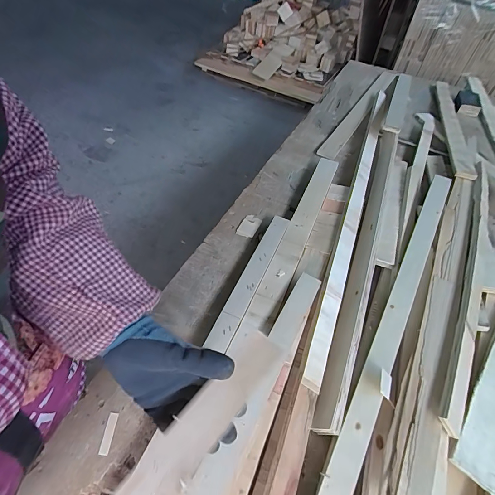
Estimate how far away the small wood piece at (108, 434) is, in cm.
44.8
